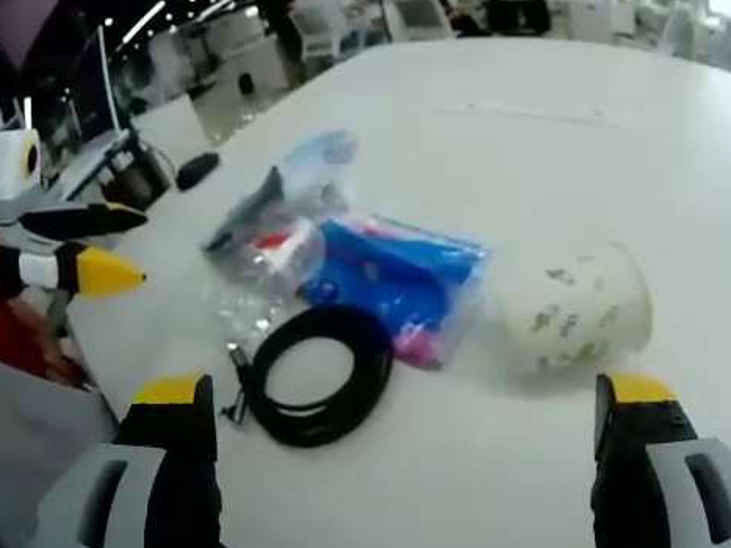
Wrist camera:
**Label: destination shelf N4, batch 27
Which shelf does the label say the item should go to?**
The label says it should go to shelf N4.

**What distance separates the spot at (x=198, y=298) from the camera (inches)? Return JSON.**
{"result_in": 12.4}

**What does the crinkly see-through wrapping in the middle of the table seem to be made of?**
Clear plastic

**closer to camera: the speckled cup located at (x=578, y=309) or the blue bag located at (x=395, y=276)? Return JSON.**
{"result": "speckled cup"}

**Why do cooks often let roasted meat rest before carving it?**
Resting helps the meat hold on to its juices when it is cut.

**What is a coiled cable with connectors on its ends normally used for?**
It is normally used to carry power or signals between devices.

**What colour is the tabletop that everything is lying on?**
The tabletop is white.

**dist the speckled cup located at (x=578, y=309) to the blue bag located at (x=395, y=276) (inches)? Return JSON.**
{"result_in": 5.2}

